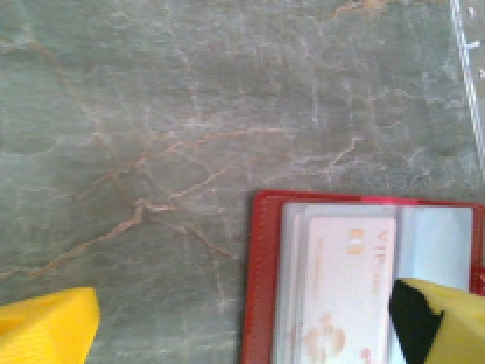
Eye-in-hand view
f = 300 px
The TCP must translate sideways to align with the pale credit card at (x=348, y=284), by 5.1 cm right.
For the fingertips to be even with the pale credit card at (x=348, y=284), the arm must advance 3.9 cm.
